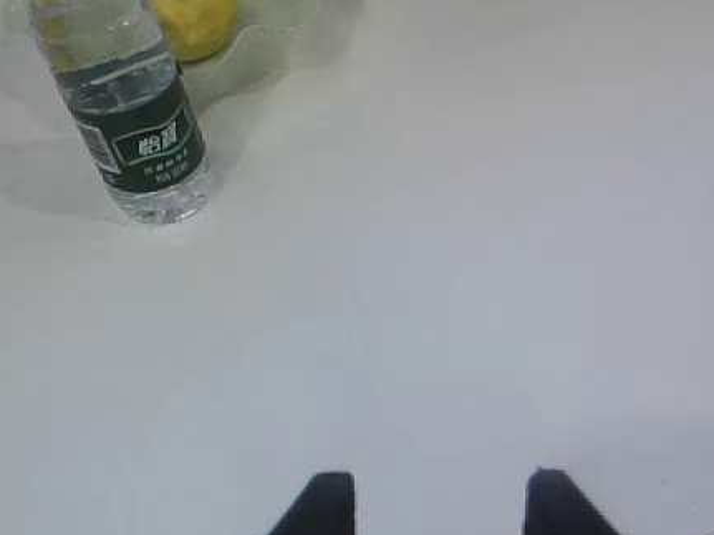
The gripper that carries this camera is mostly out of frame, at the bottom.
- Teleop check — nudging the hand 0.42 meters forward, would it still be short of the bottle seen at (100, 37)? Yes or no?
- No.
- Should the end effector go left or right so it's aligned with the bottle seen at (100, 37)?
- Left.
